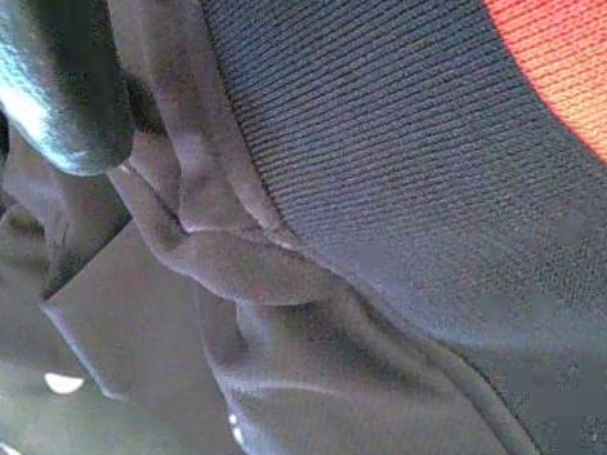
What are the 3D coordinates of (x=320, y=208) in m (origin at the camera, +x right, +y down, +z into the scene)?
(0.003, -0.003, 0.102)

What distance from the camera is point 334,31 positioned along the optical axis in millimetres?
78

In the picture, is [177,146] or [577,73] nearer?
[577,73]

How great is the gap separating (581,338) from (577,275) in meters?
0.018

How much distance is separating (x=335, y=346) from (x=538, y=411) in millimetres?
42

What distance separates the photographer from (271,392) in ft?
0.449

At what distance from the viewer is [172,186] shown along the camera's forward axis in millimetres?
120

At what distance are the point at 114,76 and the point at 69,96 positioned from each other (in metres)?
0.010

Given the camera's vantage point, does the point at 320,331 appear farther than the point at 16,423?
No

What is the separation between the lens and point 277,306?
0.399 ft

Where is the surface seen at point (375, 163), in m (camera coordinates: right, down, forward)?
(0.010, -0.009, 0.089)

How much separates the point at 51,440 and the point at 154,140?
8.79 inches

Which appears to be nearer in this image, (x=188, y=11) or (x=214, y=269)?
(x=188, y=11)

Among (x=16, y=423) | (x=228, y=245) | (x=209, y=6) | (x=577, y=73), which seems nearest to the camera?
(x=577, y=73)

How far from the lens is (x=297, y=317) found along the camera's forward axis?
12.2 centimetres

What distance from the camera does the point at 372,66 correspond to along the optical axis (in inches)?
3.05

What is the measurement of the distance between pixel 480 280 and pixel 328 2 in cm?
4.7

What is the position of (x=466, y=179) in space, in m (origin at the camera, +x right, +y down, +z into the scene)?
(0.021, -0.006, 0.081)

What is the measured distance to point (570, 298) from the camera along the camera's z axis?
3.68 inches

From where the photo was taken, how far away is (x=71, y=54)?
71 millimetres

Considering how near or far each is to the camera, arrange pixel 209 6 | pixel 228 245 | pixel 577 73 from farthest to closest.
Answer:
1. pixel 228 245
2. pixel 209 6
3. pixel 577 73

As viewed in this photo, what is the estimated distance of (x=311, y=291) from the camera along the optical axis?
11.9 centimetres

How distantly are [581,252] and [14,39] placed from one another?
7.7cm
